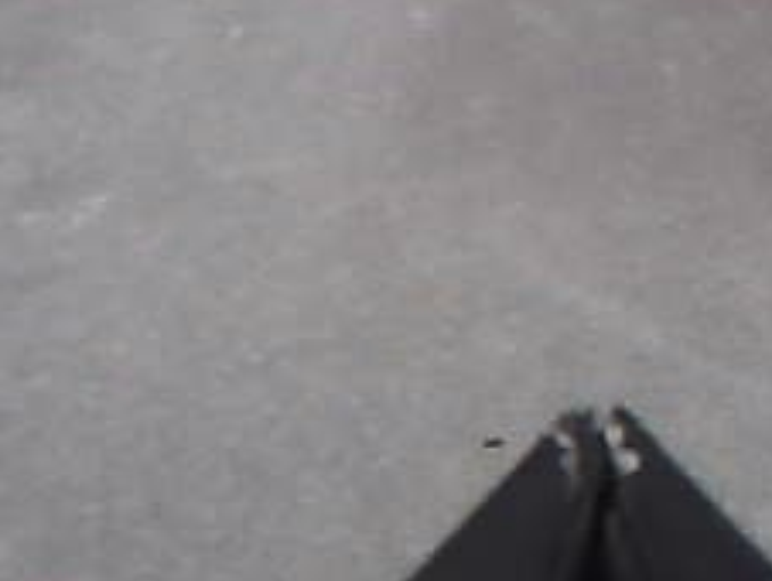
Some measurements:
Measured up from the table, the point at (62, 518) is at 0.0 centimetres.
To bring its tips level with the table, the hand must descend 11.6 centimetres.
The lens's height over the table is 20.9 centimetres.
